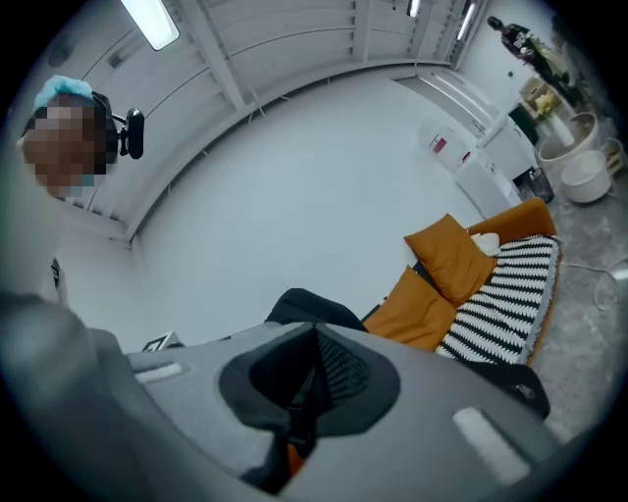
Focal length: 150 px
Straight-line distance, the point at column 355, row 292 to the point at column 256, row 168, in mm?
Around 1290 millimetres, point to point.
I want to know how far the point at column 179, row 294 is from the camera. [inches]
Approximately 40.6 inches.
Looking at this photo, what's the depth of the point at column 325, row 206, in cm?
Estimated at 102.6 centimetres.
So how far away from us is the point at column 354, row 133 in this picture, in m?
1.126 metres.
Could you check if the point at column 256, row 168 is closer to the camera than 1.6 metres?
Yes
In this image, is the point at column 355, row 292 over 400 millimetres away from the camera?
Yes
